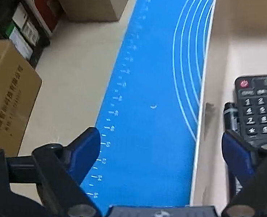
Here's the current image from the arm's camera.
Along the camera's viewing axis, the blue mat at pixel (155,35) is 0.357 metres out.
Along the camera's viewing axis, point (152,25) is 0.366 metres out.
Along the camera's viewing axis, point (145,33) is 0.361 metres out.
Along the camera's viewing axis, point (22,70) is 0.880 metres out.
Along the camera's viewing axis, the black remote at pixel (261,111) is 0.245 metres out.
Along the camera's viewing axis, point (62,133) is 0.864 metres out.
